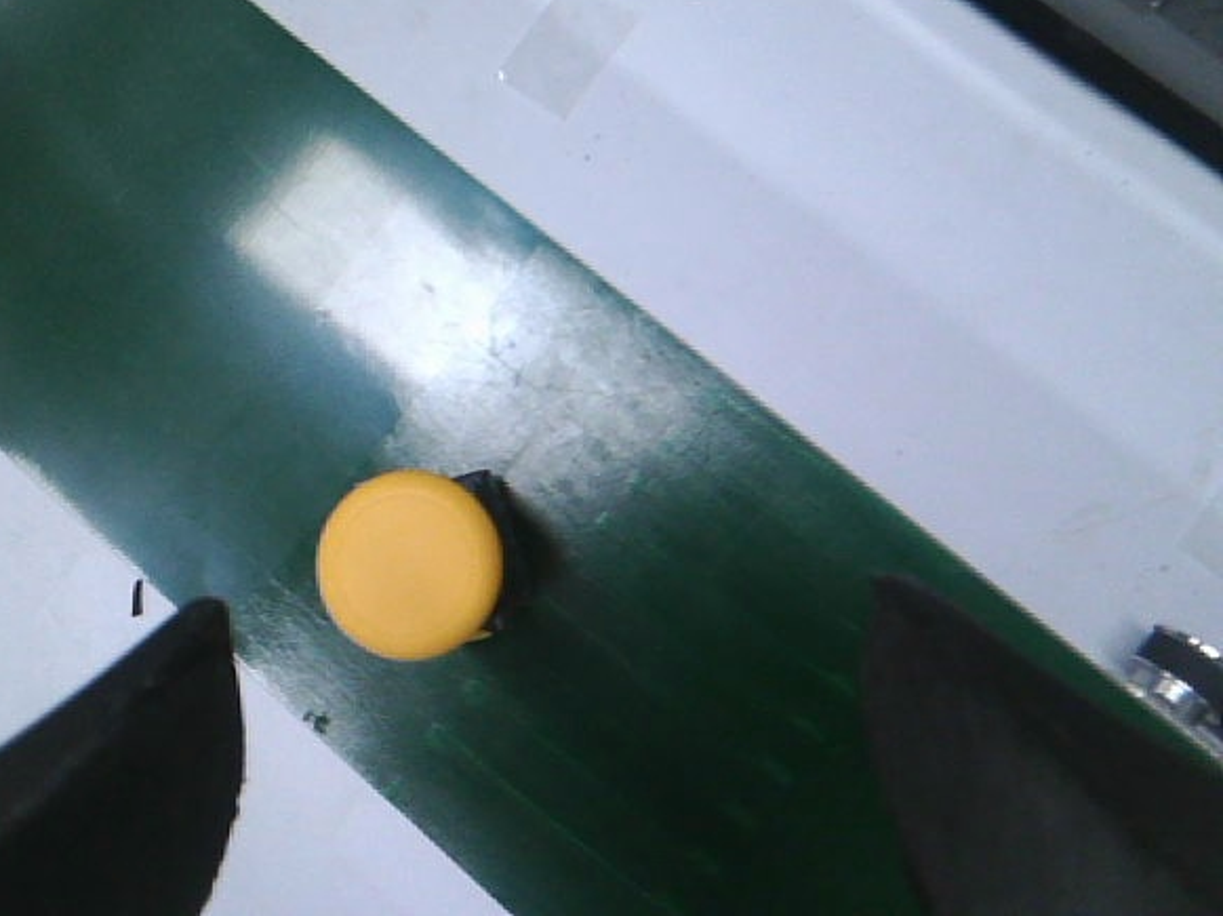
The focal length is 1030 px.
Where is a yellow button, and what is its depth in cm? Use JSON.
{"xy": [411, 548], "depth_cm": 18.4}
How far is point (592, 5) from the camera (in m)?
0.363
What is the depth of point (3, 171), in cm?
28.7
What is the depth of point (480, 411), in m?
0.263
